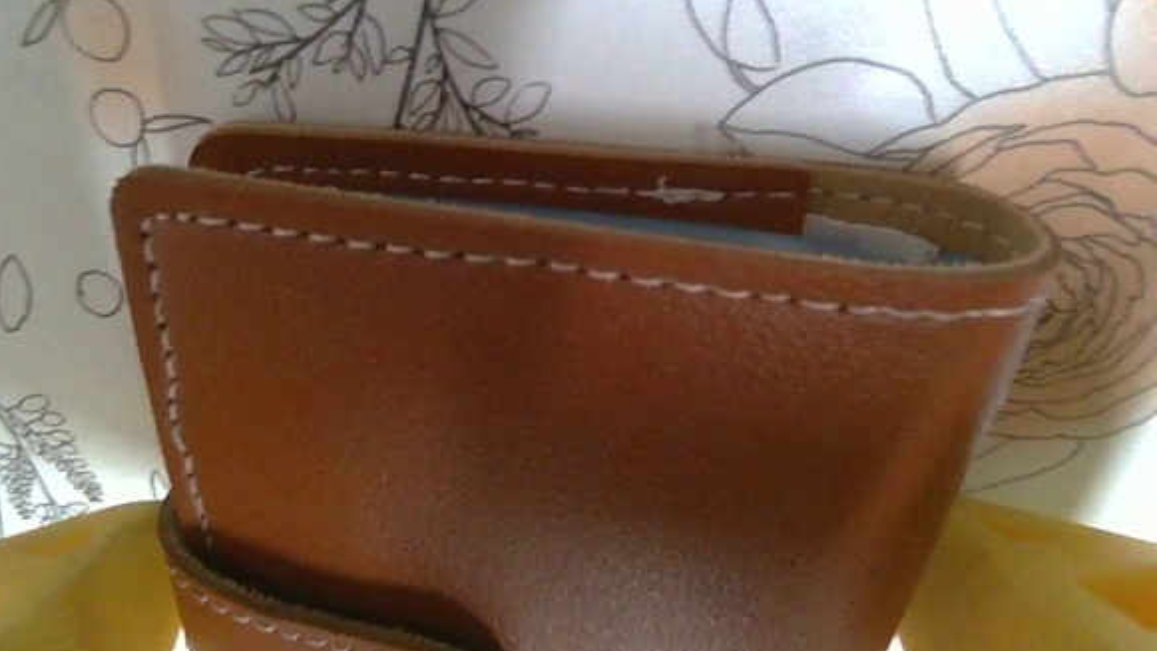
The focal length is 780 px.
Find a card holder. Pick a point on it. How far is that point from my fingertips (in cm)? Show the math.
Where the fingertips would meet: at (535, 530), depth ~ 9.3 cm
Card holder: at (560, 434), depth ~ 6.4 cm
Forward = object depth - fingertip depth = 6.4 - 9.3 = -2.9 cm
Right of the fingertips ~ 0.2 cm
Down from the fingertips ~ -1.9 cm
Total distance = sqrt(forward**2 + right**2 + down**2) = sqrt((-2.9)**2 + 0.2**2 + (-1.9)**2) = 3.5 cm
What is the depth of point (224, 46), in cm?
7.2
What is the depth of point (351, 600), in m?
0.077
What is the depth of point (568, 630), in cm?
7.3
